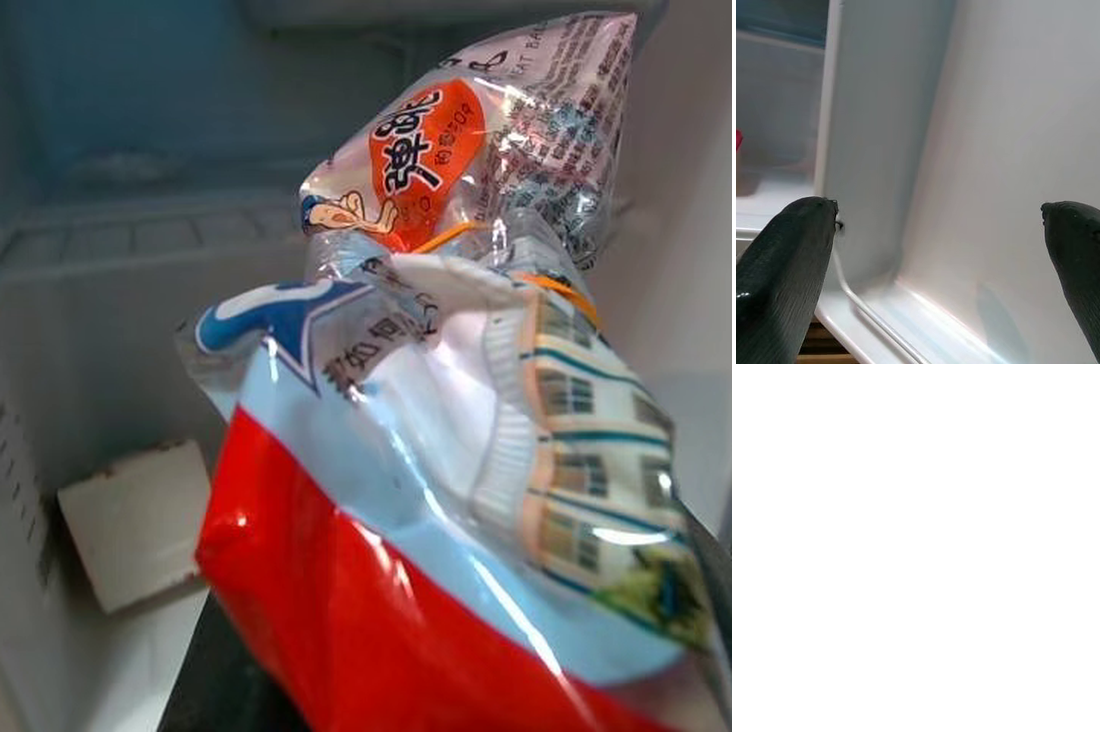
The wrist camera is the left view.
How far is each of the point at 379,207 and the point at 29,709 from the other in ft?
0.839

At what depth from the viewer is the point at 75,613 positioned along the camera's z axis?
1.019 feet

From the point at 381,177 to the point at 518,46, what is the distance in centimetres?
3.8

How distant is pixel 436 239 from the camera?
0.092 metres

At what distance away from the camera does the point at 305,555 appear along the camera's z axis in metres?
0.061

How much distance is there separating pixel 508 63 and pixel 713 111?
0.816 ft

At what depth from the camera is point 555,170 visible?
96 millimetres

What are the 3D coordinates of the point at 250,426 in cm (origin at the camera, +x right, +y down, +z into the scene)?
(-1.1, 0.6, 6.1)

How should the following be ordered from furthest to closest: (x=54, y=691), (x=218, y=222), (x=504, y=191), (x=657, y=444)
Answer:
(x=218, y=222)
(x=54, y=691)
(x=504, y=191)
(x=657, y=444)

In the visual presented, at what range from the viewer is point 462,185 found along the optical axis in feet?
0.318

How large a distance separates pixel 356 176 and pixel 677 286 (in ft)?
0.956

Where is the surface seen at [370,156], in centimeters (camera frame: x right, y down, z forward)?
(0.1, -3.6, 10.6)

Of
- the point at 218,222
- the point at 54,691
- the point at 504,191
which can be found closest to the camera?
the point at 504,191

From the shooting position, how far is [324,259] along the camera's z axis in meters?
0.091

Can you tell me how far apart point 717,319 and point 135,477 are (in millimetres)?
321

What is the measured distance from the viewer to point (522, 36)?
11.3 cm

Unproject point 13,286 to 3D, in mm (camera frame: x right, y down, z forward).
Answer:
(-159, -36, 288)

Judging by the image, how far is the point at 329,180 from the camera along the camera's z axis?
108 millimetres

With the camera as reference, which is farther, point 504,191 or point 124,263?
point 124,263

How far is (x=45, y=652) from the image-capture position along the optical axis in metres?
0.270

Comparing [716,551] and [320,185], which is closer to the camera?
[716,551]

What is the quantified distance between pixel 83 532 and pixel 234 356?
300mm

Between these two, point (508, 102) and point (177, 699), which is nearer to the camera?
point (177, 699)
